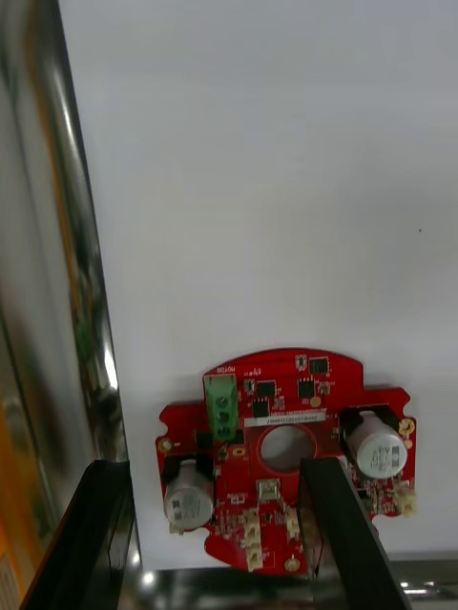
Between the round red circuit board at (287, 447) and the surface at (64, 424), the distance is 8.0 centimeters.
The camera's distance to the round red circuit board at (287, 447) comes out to 13.4 centimeters.
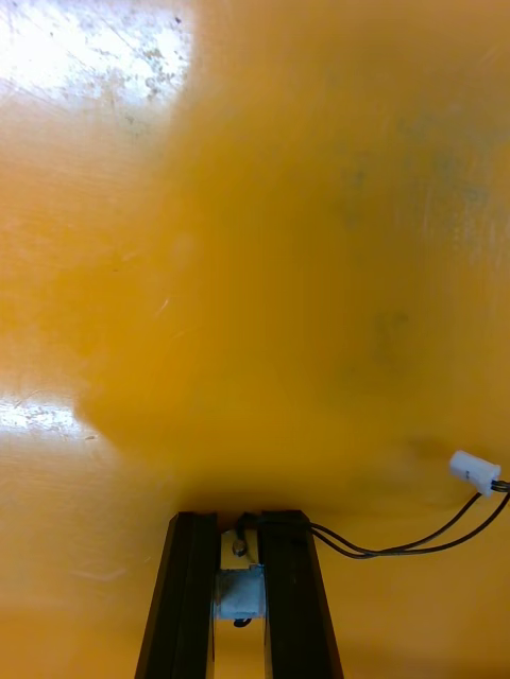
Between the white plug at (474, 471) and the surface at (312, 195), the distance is 6.7 centimeters.
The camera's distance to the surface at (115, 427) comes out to 8.7 centimeters.
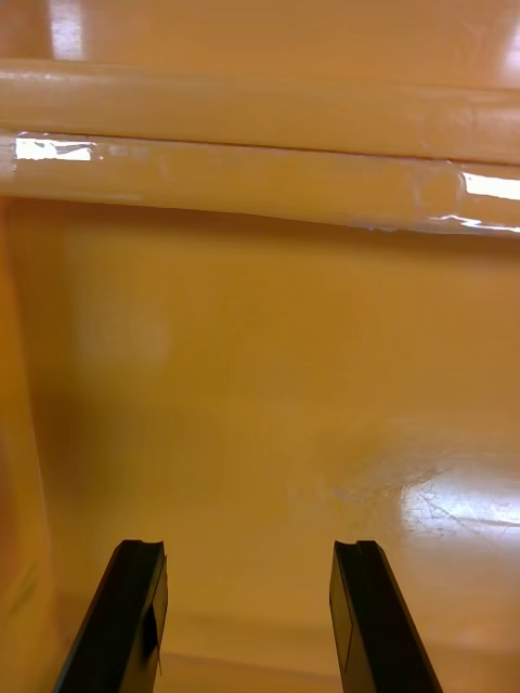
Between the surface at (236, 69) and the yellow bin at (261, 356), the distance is 11.0 centimeters.
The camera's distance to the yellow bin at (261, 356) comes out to 18.9 centimeters.
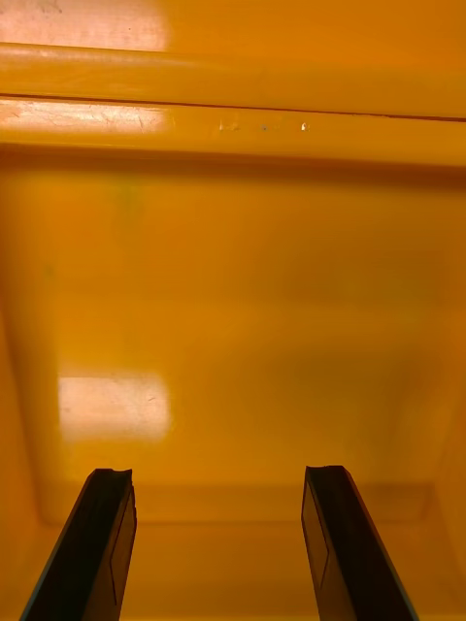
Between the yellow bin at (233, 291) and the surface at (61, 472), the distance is 18.5 centimeters.
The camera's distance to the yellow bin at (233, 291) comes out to 22.6 centimeters.
